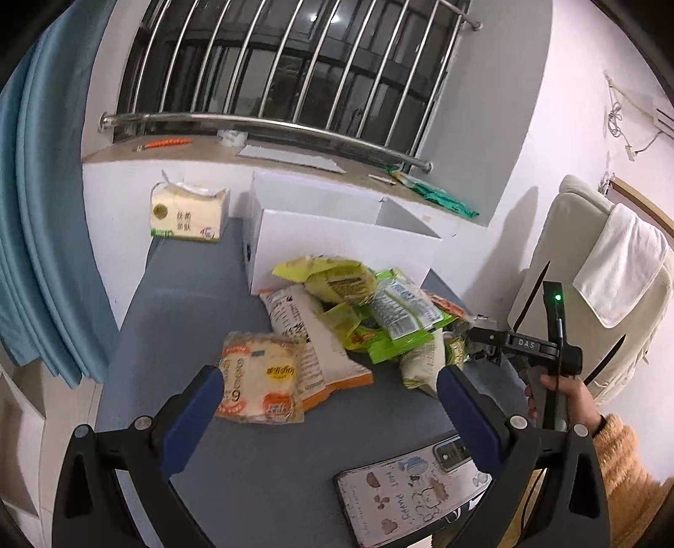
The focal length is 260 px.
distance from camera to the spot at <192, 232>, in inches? Approximately 15.1 inches.
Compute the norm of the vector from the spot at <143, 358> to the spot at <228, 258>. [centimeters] Roughly 21.8 centimeters in a straight line.
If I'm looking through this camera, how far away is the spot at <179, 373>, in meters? Its depth is about 0.209 meters.
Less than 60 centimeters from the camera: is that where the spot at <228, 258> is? yes
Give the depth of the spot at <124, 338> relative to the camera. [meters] The depth is 0.210 meters.
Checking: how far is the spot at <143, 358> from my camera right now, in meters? About 0.203 meters.
